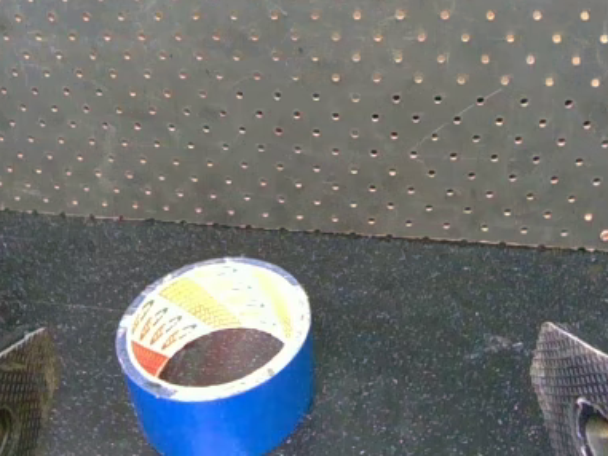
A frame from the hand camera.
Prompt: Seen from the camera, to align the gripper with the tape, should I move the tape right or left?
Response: right

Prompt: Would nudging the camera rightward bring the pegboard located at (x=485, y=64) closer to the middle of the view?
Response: yes

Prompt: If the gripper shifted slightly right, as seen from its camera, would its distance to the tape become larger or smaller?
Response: larger

